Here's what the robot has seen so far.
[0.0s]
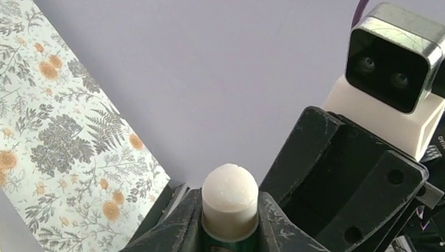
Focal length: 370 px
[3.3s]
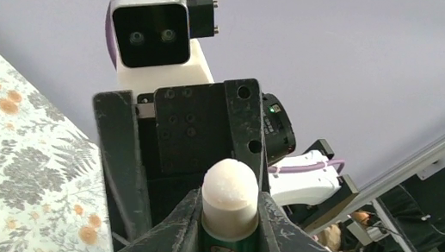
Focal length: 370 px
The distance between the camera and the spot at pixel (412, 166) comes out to eight hundred forty millimetres.
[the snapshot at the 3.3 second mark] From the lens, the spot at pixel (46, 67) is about eight hundred seventy millimetres away.
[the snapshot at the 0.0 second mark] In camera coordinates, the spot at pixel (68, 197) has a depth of six hundred twenty-seven millimetres.
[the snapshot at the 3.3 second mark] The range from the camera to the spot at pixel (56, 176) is seven hundred twenty-eight millimetres.
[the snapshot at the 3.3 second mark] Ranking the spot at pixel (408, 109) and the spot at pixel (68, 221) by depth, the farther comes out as the spot at pixel (408, 109).
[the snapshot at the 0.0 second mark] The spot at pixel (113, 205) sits seven hundred four millimetres from the camera.
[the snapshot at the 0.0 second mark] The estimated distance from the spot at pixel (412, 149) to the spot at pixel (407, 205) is twenty-nine millimetres.
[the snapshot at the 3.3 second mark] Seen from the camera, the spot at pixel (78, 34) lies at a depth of eight hundred thirty-six millimetres.
